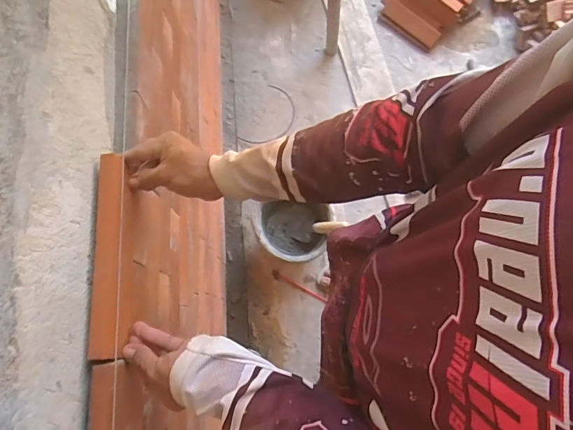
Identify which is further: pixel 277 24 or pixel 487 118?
pixel 277 24

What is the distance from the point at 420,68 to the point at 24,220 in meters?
1.501

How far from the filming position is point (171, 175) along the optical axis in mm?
520

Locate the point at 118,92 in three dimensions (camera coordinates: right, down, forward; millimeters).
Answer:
(-228, -166, 594)

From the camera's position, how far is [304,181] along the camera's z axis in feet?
1.569

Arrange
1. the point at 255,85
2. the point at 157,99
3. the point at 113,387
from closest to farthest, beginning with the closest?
the point at 113,387
the point at 157,99
the point at 255,85

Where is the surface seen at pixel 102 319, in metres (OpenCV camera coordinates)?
(-0.207, 0.118, 0.492)

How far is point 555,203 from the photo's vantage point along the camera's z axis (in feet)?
0.710

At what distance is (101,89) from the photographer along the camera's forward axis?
1.816 ft

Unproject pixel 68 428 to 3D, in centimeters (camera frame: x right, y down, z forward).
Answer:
(-21.4, 21.0, 42.8)

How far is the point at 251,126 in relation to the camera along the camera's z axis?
153.5 centimetres

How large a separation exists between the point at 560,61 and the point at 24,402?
0.452 meters

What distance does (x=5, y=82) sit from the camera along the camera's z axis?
36.1 centimetres

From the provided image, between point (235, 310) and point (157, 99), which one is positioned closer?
point (157, 99)

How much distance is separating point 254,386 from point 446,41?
61.16 inches

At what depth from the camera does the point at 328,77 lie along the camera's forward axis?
157.9cm

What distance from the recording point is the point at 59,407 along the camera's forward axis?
413 millimetres

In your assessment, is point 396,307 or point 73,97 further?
point 73,97

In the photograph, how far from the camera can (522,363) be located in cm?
21.4

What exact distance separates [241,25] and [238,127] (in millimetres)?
434

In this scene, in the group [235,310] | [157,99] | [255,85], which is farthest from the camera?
[255,85]

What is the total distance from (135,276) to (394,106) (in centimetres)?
38.4

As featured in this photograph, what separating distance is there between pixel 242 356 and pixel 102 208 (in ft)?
0.794
